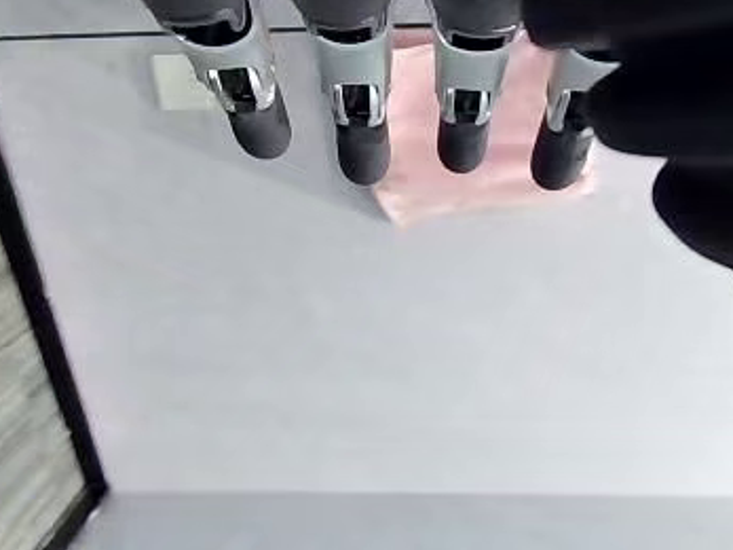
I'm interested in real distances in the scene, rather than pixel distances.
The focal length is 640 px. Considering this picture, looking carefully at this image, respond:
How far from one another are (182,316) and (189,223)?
0.508ft

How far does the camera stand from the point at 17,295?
1089mm

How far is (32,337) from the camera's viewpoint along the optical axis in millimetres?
1116

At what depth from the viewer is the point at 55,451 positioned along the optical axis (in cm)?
115.6

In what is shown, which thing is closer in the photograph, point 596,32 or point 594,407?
point 596,32

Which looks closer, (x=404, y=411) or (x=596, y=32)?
(x=596, y=32)

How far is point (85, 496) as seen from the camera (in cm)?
121.5

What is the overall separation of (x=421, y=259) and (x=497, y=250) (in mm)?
112

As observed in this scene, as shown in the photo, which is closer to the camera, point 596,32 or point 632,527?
point 596,32

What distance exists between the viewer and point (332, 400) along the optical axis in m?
1.060

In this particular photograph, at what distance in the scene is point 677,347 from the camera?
2.916 feet

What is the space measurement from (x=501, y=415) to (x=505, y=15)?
0.928 metres

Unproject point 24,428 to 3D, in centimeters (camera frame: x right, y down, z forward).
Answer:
(-50.3, 22.9, 110.0)

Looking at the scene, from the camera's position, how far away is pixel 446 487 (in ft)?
3.540

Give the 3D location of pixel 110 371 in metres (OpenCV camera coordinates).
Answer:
(-0.394, 0.150, 1.126)

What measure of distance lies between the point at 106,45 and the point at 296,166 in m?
0.286

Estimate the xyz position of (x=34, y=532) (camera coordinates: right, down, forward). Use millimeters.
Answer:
(-492, 389, 1114)

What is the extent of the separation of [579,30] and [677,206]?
27 mm

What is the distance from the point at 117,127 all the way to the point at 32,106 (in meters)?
0.116

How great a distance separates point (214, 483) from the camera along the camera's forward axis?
1174mm

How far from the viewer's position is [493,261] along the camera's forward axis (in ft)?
2.968
